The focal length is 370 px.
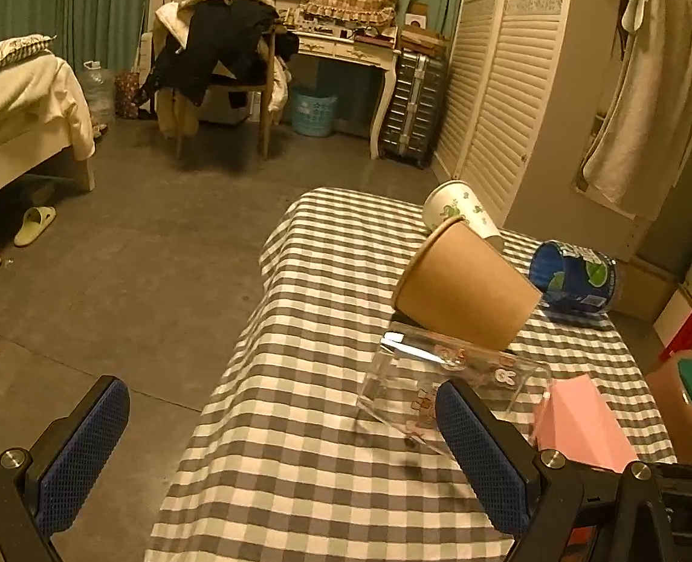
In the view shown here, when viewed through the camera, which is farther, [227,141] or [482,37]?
[227,141]

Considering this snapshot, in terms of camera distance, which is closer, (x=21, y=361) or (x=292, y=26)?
(x=21, y=361)

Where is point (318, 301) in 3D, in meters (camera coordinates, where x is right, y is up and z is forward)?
(-0.021, -0.016, 0.292)

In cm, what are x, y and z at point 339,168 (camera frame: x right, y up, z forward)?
(-2.6, 62.8, 202.2)

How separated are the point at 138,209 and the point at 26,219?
1.535ft

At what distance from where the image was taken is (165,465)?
1.971ft

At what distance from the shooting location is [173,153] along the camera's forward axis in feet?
5.81

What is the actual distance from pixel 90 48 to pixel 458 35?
2989 mm

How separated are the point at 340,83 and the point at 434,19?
84.6 cm

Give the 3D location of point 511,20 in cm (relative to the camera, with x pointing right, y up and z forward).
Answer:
(86.2, 121.5, 133.8)

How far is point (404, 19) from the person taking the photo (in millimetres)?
2058

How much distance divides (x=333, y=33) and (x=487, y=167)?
1.25m

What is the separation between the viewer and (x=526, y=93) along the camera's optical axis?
1.21 meters

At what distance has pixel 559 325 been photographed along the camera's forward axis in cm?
34.8

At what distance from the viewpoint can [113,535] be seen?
451mm

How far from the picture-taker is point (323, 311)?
28.5 centimetres

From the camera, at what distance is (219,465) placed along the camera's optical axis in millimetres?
176

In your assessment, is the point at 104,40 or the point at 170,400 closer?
the point at 170,400

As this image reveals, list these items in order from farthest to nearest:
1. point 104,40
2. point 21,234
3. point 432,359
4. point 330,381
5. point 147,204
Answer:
point 104,40
point 147,204
point 21,234
point 330,381
point 432,359

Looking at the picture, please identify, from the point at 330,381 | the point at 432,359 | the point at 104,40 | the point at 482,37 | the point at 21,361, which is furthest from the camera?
the point at 104,40

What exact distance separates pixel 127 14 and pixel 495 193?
3.01 meters

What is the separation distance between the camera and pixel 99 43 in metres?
2.17

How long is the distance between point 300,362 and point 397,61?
2.21 meters
